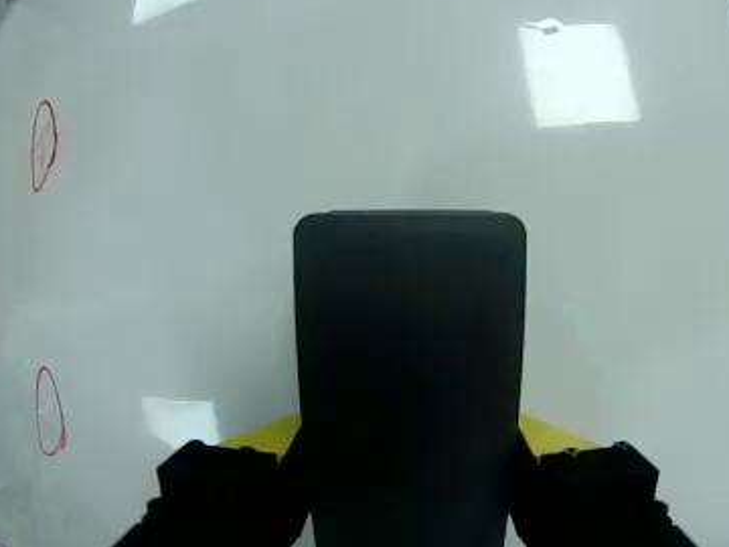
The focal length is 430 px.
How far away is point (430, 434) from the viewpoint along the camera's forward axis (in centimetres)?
8.7

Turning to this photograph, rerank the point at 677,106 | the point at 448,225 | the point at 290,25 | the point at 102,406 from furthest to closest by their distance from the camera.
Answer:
the point at 102,406, the point at 290,25, the point at 677,106, the point at 448,225

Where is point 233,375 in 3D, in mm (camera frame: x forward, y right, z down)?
(148, -48, 37)

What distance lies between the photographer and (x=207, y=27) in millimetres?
144

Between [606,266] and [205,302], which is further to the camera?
[205,302]

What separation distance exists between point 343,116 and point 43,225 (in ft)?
0.528

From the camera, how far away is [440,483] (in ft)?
0.289

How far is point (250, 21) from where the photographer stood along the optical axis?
140 mm

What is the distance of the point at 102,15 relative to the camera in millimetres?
158

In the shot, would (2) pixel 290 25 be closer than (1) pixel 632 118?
No

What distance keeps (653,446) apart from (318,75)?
177 mm

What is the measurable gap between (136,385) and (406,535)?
0.128 meters

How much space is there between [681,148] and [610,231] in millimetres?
42

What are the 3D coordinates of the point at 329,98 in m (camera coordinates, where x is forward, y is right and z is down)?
(0.135, -0.013, -0.059)

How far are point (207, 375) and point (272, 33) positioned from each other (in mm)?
130

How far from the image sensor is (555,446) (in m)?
0.083

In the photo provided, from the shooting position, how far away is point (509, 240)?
0.084m

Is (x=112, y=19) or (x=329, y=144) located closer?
(x=329, y=144)

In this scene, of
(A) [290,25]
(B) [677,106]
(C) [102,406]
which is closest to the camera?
(B) [677,106]

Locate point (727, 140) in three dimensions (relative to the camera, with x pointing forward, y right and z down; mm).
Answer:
(105, 129, -47)

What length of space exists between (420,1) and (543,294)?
10.9 centimetres

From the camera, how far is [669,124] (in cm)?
11.1

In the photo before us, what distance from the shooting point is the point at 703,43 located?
0.104 meters
